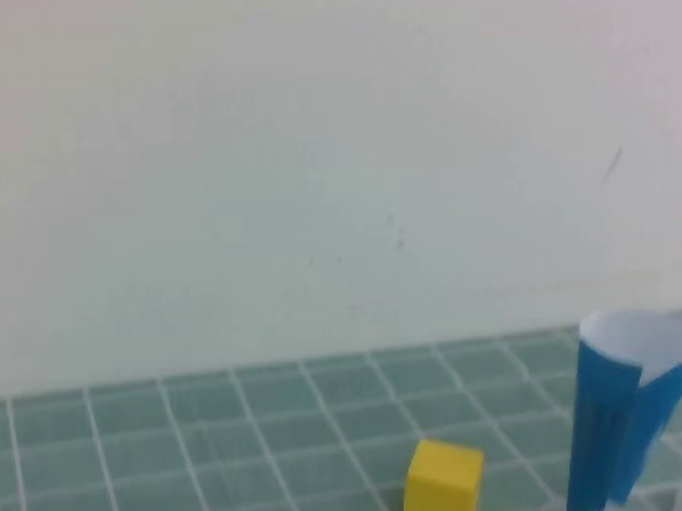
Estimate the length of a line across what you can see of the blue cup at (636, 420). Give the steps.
Physical size ~ 9.5 cm
Edge pixels: (631, 490), (644, 312)
Apparent size = sqrt((644 - 631)**2 + (490 - 312)**2) = 178 px
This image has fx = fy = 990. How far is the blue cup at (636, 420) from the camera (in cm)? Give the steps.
Distance = focal length * physical size / apparent size = 990 * 9.5 / 178 = 52.8 cm
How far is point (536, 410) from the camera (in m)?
0.657
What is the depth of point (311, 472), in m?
0.594
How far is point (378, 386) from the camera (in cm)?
67.8
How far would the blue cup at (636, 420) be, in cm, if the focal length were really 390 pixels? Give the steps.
Distance = focal length * physical size / apparent size = 390 * 9.5 / 178 = 20.8 cm
